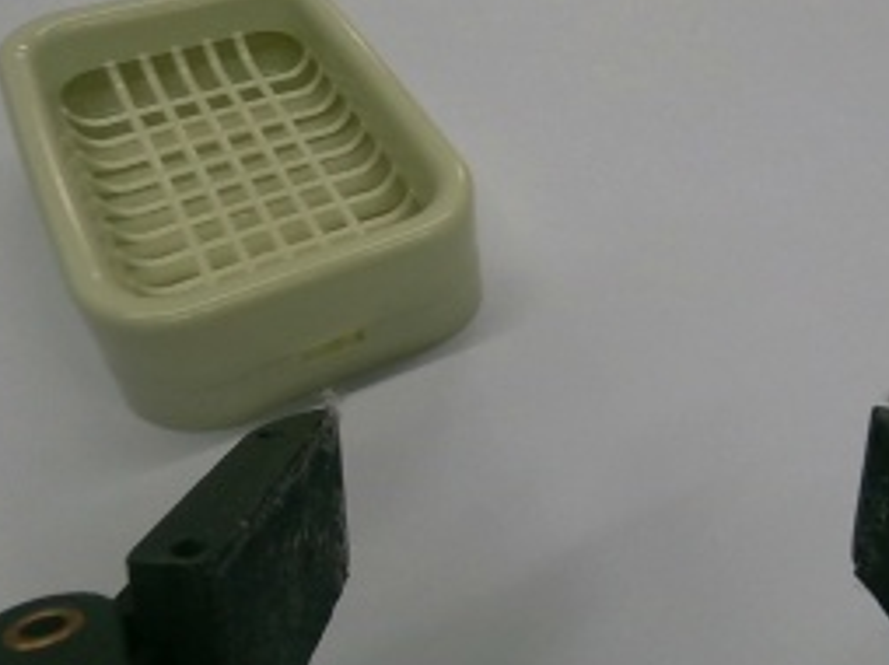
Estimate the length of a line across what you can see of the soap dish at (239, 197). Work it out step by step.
Actual size ≈ 8.4 cm
Opposite edges: (56, 253), (423, 116)
Size in pixels = √((423 - 56)² + (253 - 116)²) = 392 px
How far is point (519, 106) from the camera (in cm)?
23.8
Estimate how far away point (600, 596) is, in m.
0.146
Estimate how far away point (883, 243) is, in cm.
20.9
